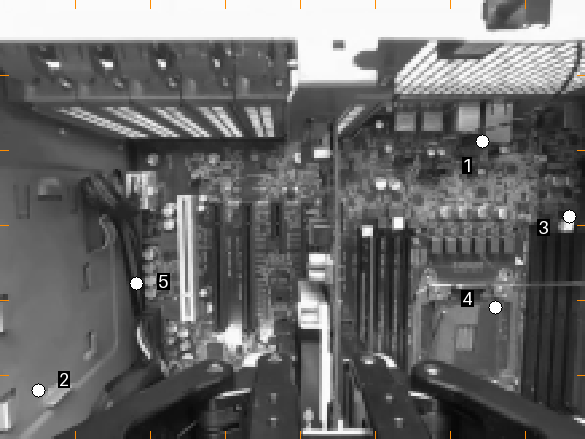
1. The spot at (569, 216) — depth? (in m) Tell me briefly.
The depth is 0.252 m.
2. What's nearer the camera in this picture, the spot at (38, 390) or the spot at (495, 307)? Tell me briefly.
The spot at (38, 390) sits closer.
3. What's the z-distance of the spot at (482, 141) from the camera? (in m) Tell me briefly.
Looks like 0.224 m.
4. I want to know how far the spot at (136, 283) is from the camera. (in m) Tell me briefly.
It's roughly 0.246 m from the lens.
